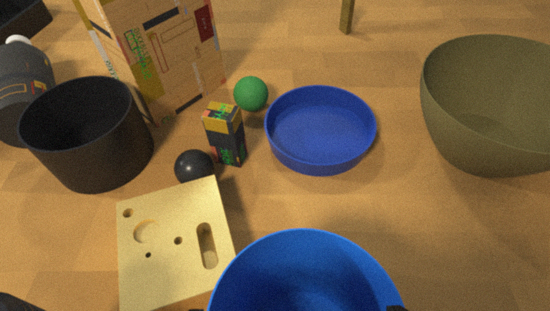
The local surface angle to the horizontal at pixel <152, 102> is 90 deg.
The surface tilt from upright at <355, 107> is 8 deg.
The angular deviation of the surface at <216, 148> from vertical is 0 deg.
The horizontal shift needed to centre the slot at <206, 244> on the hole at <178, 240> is 2.5 cm.
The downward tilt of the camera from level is 51 deg.
